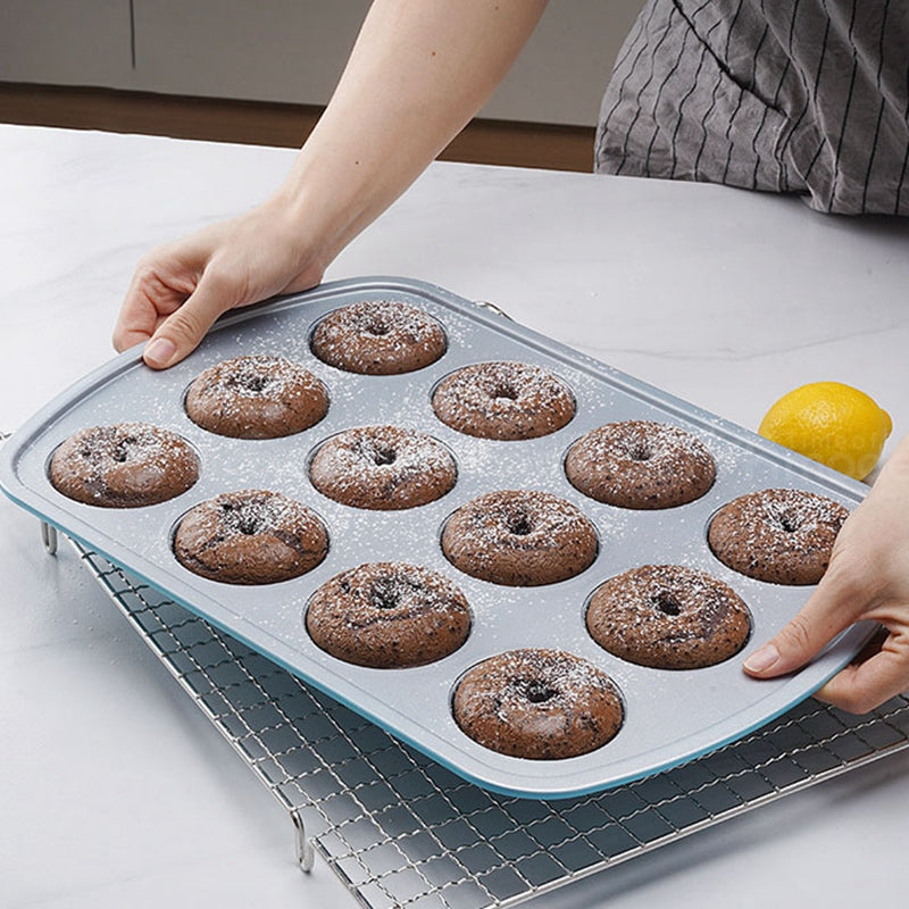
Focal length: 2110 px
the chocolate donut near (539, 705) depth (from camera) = 0.892 m
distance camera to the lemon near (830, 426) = 1.090 m
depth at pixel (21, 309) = 1.292 m
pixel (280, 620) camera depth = 0.956 m
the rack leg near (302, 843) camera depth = 0.859 m
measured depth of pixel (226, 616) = 0.946 m
